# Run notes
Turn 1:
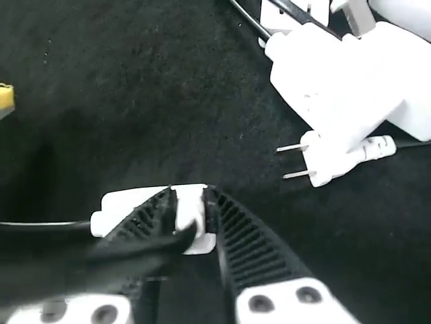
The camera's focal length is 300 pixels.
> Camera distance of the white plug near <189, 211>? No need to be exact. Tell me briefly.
It's 0.12 meters away.
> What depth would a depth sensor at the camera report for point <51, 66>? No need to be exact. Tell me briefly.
About 0.17 meters.
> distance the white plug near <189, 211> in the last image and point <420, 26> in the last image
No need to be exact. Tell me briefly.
~0.13 meters
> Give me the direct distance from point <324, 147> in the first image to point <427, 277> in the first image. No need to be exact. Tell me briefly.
Looks like 0.07 meters.
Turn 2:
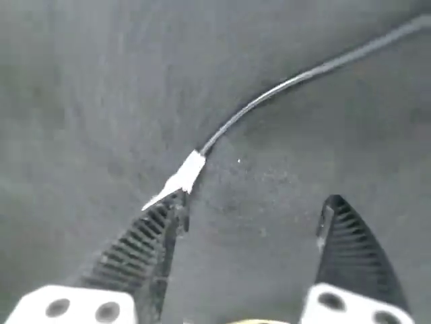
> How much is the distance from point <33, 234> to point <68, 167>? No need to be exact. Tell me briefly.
Somewhere around 0.06 meters.
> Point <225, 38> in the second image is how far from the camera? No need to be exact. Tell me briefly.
Somewhere near 0.13 meters.
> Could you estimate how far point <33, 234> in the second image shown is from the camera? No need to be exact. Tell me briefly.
Maybe 0.19 meters.
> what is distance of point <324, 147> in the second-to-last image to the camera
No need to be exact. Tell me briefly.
It's roughly 0.14 meters from the lens.
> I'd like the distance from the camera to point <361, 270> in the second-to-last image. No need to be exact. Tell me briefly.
I'd estimate 0.13 meters.
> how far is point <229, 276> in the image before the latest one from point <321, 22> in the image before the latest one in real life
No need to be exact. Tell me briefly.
Best guess: 0.11 meters.
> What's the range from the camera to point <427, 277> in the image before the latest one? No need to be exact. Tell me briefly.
Estimated at 0.13 meters.
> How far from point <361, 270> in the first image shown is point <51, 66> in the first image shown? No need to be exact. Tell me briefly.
0.19 meters
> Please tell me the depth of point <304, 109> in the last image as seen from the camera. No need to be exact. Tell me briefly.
It's roughly 0.14 meters from the lens.
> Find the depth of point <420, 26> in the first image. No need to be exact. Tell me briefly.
About 0.14 meters from the camera.
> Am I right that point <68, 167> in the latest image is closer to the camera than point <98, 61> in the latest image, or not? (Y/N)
N
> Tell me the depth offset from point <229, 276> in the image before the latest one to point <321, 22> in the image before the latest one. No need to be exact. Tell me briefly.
Something like 0.05 meters.
